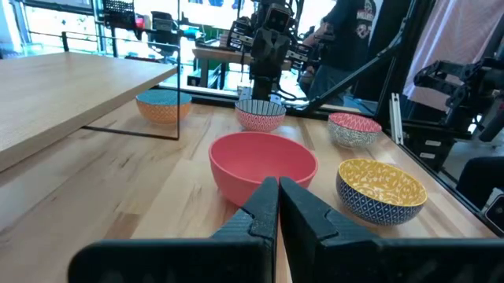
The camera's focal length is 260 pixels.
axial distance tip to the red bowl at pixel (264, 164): 28.9 centimetres.
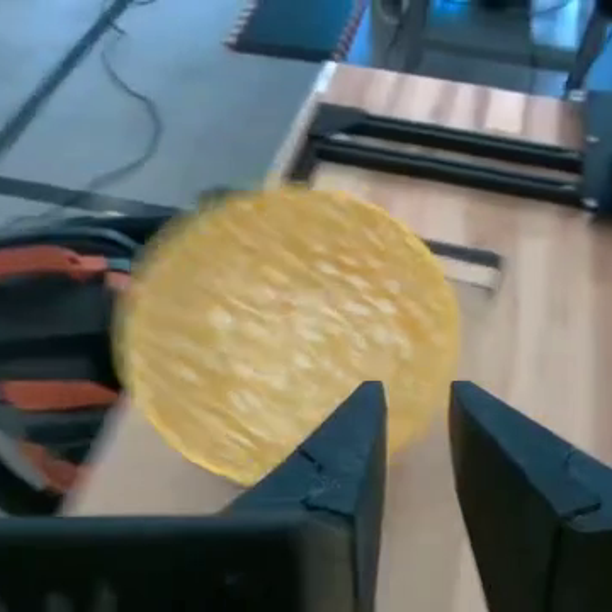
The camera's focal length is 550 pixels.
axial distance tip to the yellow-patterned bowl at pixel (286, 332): 10.2 centimetres.
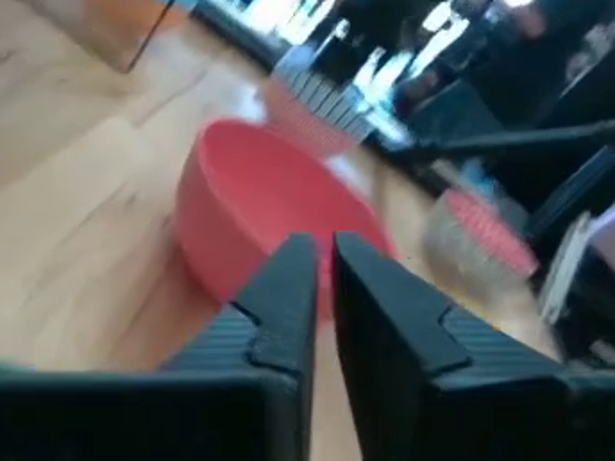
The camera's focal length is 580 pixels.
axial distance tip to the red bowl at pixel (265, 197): 29.0 centimetres.
